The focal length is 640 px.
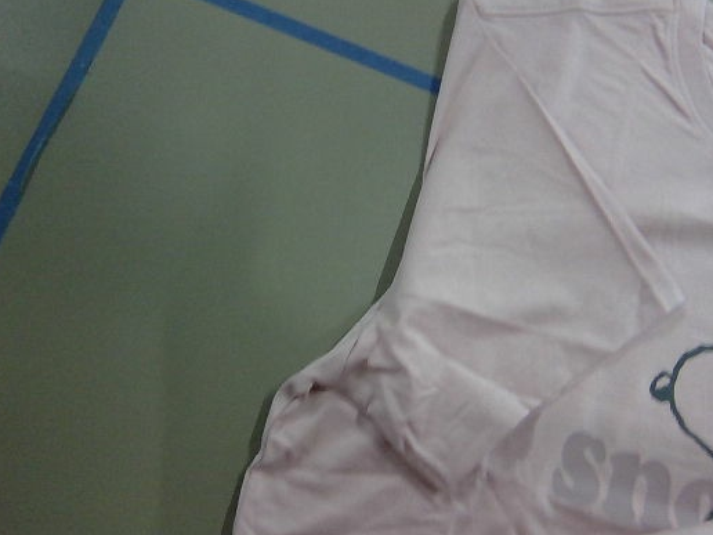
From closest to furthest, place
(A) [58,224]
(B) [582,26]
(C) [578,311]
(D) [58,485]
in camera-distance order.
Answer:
(D) [58,485] < (A) [58,224] < (C) [578,311] < (B) [582,26]

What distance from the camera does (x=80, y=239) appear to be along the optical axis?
0.325m

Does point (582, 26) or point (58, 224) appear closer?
point (58, 224)

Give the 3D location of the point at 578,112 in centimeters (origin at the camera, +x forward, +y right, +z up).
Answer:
(37.2, 12.9, 9.0)

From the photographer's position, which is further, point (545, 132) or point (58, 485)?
point (545, 132)

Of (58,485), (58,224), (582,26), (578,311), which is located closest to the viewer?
(58,485)

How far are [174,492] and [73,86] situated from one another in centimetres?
21.5

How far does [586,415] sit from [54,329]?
0.273 meters

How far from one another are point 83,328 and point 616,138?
30.9 cm

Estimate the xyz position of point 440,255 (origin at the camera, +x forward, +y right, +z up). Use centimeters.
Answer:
(34.4, 4.5, 0.7)

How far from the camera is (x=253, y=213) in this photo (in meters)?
0.338

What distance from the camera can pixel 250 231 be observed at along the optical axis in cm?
33.7

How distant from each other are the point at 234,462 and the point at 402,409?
87mm

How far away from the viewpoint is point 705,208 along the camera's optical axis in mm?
370

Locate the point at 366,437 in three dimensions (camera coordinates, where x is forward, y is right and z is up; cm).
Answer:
(32.3, 0.5, -8.5)

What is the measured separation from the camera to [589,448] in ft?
1.097

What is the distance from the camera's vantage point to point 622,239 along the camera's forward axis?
0.359 m

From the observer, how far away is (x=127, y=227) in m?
0.329

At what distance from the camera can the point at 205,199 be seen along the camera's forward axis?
337mm

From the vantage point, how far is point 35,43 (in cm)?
34.2

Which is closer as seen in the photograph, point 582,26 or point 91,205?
point 91,205

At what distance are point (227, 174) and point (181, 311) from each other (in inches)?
2.98

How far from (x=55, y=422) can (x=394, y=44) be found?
26.7cm
